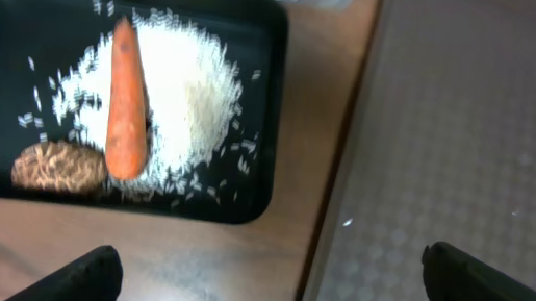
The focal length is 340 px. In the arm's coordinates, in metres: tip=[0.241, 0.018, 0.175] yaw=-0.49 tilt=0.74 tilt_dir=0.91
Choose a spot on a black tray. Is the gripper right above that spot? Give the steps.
Black tray: pixel (15, 13)
Where the gripper would land: (235, 245)
Gap right in the picture: about -0.194 m
Gap up in the picture: about 0.188 m
Picture right, in the arm's axes = (cos(yaw), sin(yaw)) = (cos(-0.49), sin(-0.49)) = (0.882, -0.471)
Picture up, in the arm's axes = (-sin(yaw), cos(yaw)) = (0.471, 0.882)
Move = gap right * picture right + gap up * picture up = -0.194 * (0.882, -0.471) + 0.188 * (0.471, 0.882) = (-0.083, 0.257) m
Target = tip + move = (0.241, 0.018) + (-0.083, 0.257) = (0.158, 0.275) m
Length of the move = sqrt((-0.083)^2 + 0.257^2) = 0.270 m
Lined up (within 0.02 m)? 0.270 >= 0.02, so no
